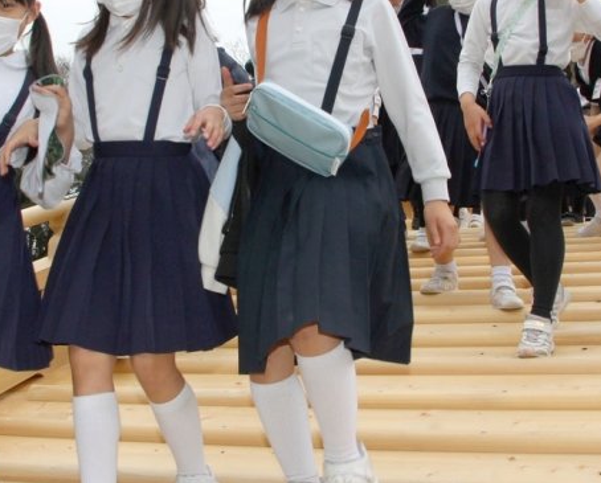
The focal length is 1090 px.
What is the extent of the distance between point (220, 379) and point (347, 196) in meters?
1.93

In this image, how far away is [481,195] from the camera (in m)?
4.46

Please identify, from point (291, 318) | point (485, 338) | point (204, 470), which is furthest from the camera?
point (485, 338)

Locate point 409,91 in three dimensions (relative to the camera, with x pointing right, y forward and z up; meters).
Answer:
(0.27, 2.67, 0.37)

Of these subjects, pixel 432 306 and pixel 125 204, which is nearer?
pixel 125 204

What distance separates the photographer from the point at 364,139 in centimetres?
267

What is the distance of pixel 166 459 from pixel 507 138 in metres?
1.77

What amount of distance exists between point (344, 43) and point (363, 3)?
124 mm

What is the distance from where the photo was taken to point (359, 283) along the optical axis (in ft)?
8.29

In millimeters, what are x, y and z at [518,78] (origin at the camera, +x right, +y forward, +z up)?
(849, 4229, 635)

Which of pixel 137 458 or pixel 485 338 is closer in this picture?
pixel 137 458

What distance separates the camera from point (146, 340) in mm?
2620

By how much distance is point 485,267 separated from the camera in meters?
5.99

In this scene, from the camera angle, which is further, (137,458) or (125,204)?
(137,458)

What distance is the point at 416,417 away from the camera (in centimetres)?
359

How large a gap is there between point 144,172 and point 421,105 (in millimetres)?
708

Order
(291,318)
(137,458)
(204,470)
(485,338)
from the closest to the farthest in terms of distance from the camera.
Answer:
(291,318) < (204,470) < (137,458) < (485,338)

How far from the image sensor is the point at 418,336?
451 cm

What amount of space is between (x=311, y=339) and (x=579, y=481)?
0.87m

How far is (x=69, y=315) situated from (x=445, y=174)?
969 millimetres

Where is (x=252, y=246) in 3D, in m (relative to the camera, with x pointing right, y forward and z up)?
(-0.12, 2.62, -0.01)

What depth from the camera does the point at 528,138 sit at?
4.10m

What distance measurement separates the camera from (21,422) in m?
3.92
